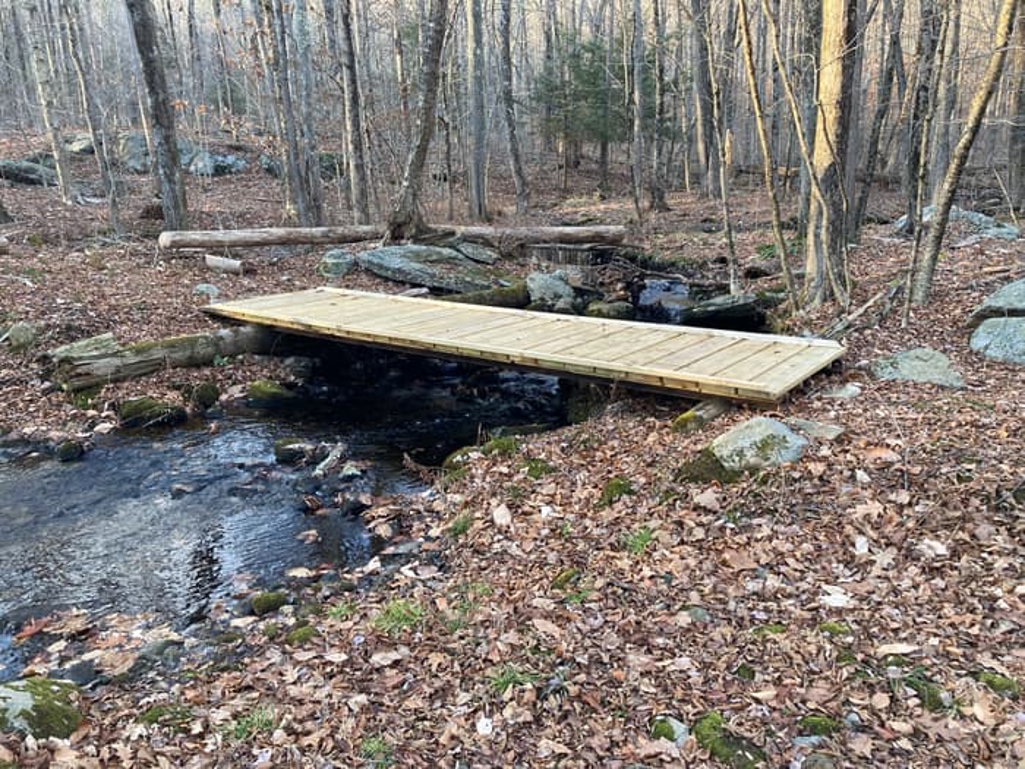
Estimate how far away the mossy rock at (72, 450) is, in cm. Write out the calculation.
Opposite edges: (54, 450), (86, 450)
Physical span ~ 33.0 cm
Apparent span = 86 - 54 = 32 px
Focal length ~ 700 px
Depth = focal length * physical span / apparent span = 700 * 33.0 / 32 = 721.9 cm
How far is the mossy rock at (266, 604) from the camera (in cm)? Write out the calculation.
Opposite edges: (249, 608), (289, 596)
Physical span ~ 28.8 cm
Apparent span = sqrt((289 - 249)**2 + (608 - 596)**2) = 42 px
Depth = focal length * physical span / apparent span = 700 * 28.8 / 42 = 480.0 cm
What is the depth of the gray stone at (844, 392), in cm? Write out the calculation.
Opposite edges: (822, 396), (861, 387)
Physical span ~ 35.4 cm
Apparent span = sqrt((861 - 822)**2 + (396 - 387)**2) = 40 px
Depth = focal length * physical span / apparent span = 700 * 35.4 / 40 = 619.5 cm
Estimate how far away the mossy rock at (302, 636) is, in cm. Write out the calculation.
Opposite edges: (285, 640), (318, 631)
Physical span ~ 20.8 cm
Apparent span = sqrt((318 - 285)**2 + (640 - 631)**2) = 34 px
Depth = focal length * physical span / apparent span = 700 * 20.8 / 34 = 428.2 cm
